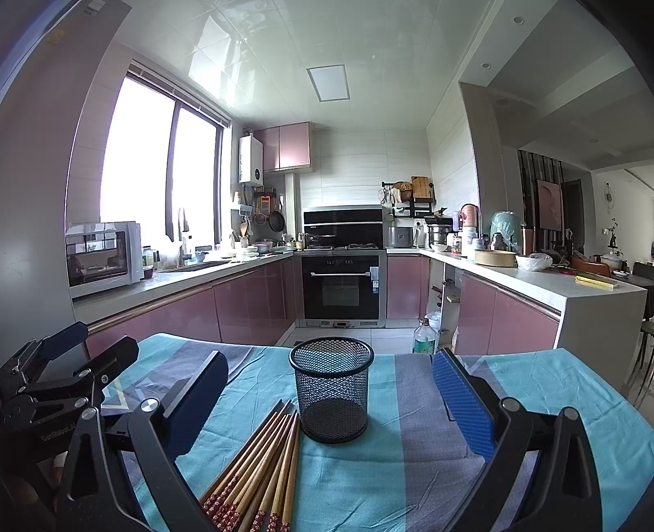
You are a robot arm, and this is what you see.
**Where along the depth axis is the surface at (299,221), counting from the camera, in metres?**
I'd estimate 2.86 meters.

**For the surface at (171,264) and the surface at (422,370), whose distance to the camera is larger?**
The surface at (171,264) is further.

**How much distance separates the camera from the surface at (529,189), in metres?**
Roughly 2.39 meters.

